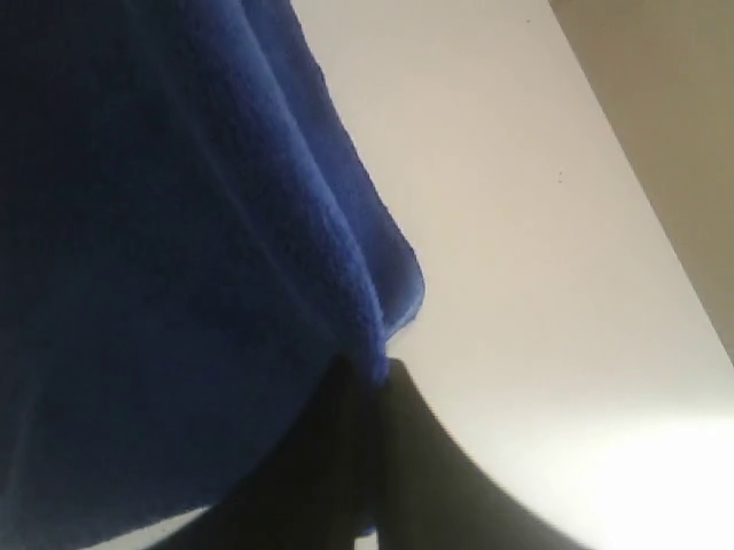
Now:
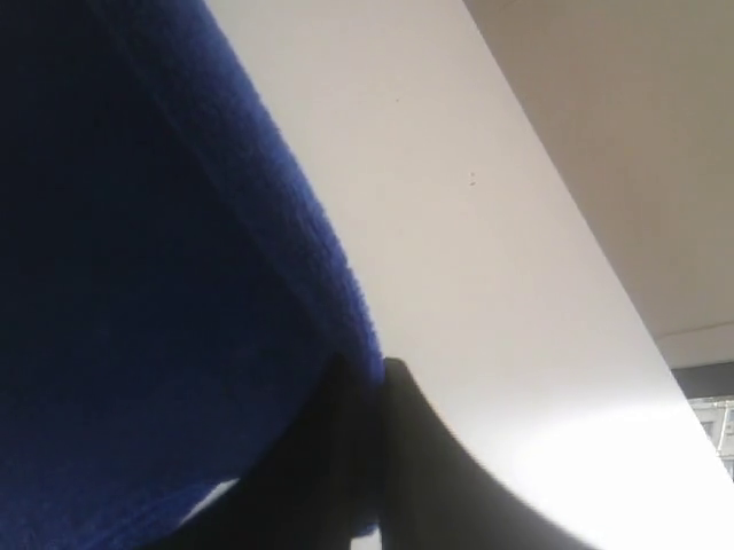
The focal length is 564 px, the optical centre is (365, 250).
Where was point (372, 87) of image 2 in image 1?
[494, 100]
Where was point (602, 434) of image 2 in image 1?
[663, 399]
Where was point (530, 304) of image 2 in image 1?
[609, 284]
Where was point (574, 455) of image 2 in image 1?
[635, 408]
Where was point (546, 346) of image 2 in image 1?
[620, 319]
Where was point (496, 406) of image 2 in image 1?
[572, 355]
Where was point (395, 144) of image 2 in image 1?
[508, 146]
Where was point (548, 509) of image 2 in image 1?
[608, 442]
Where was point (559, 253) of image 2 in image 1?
[640, 247]
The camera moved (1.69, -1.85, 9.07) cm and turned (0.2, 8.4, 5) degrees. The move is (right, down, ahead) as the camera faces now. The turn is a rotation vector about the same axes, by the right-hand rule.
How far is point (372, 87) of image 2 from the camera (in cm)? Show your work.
In image 1: (494, 100)
Lens distortion: small
With the camera's turn undone = (494, 100) rotated by (-0.2, -8.4, -5) degrees = (396, 98)
Disparity in x = 396 - 372 = 24 px
Pixels from centre = 396 - 365 = 31 px
Depth = (focal length * move right - pixels from centre * move ahead) / disparity = (564 * 1.69 - 31 * 9.07) / 24 = (953.16 - 281.17) / 24 = 671.99 / 24 = 28.0 cm
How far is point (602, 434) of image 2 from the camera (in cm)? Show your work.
In image 1: (663, 399)
Lens distortion: small
With the camera's turn undone = (663, 399) rotated by (-0.2, -8.4, -5) degrees = (575, 370)
Disparity in y = 370 - 434 = -64 px
Pixels from centre = 370 - 250 = 120 px
Depth = (focal length * move down - pixels from centre * move ahead) / disparity = (564 * (-1.85) - 120 * 9.07) / (-64) = (-1043.4 - 1088.4) / (-64) = -2131.8 / (-64) = 33.3 cm
